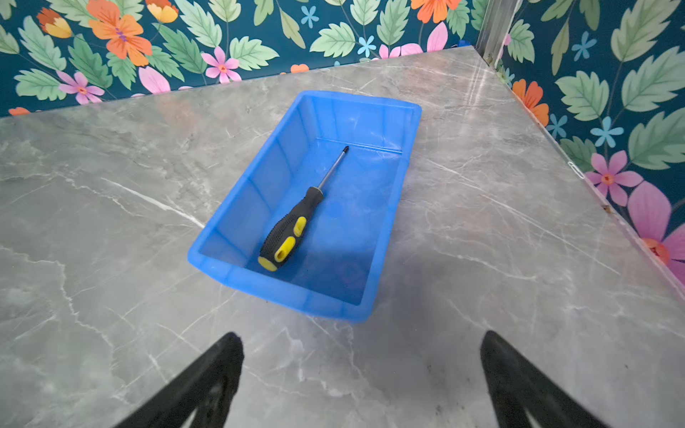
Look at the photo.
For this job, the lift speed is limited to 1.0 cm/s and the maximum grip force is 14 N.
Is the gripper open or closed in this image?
It is open.

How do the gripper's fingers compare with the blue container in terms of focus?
The gripper's fingers appear blurred, whereas the blue container is considerably sharper.

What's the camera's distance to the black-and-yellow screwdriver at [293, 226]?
Close to 216 millimetres.

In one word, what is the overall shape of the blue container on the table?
Rectangular

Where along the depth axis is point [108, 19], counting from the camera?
347 millimetres or so.

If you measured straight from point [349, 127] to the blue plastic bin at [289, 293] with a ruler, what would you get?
Just about 189 millimetres.

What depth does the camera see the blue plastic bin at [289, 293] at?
Roughly 149 millimetres from the viewpoint.

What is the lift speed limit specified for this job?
The lift speed limit is 1.0 cm/s.

